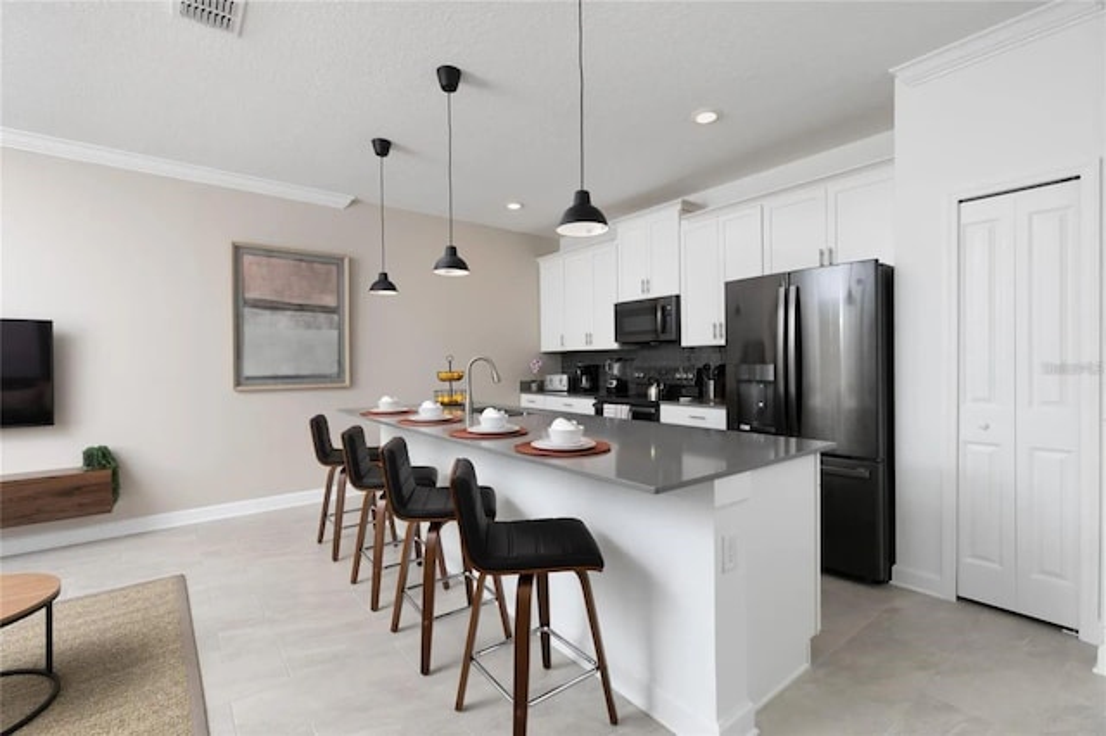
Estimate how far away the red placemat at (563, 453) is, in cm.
188.1
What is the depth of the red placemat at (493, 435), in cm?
236.4
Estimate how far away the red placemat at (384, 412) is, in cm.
336.7
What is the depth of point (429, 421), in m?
2.91
